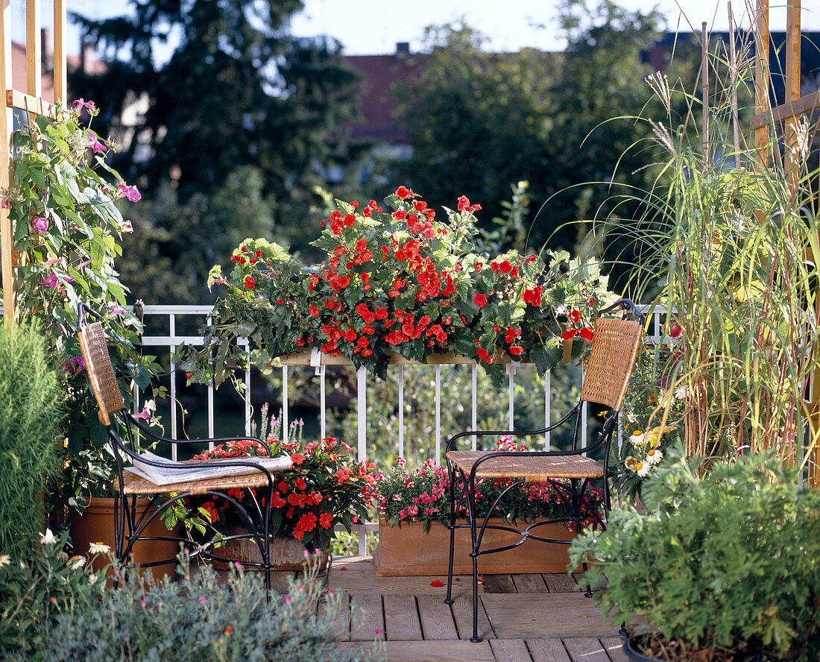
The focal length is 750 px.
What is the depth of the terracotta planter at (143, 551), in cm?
255.9
